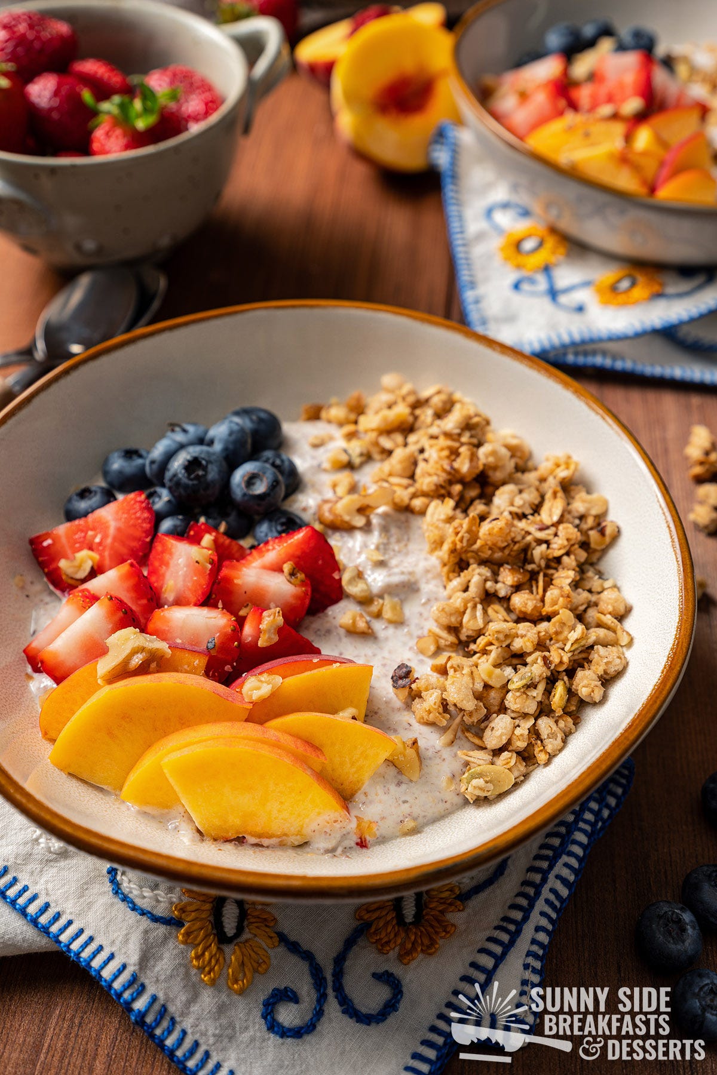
From the camera's point of view, is the chopped walnut piece at (x=130, y=655) or the spot at (x=483, y=265) farther away? Use a full sentence.

Of the spot at (x=483, y=265) and the chopped walnut piece at (x=130, y=655), the more remote from the camera is the spot at (x=483, y=265).

Depth check: which is nearer the camera, the fresh strawberry slice at (x=98, y=537) or the blueberry at (x=668, y=936)? Use a full sentence.

From the camera's viewpoint, the closer of the fresh strawberry slice at (x=98, y=537) and the blueberry at (x=668, y=936) is the blueberry.

depth from camera for the spot at (x=647, y=222)
A rough figure will do. Use a full sentence.

Seen from the camera, the spot at (x=647, y=222) lies at a depth of 38 centimetres.

At what distance from the camera does the spot at (x=98, y=552) appear? A rough figure will do. Use a full sentence.

The spot at (x=98, y=552) has a depth from the camera of 31 centimetres.

Need depth of the spot at (x=27, y=177) from the camera. A rough figure will do. Use a full sentence.

Measured from the camera, the spot at (x=27, y=177) is 35 centimetres away.

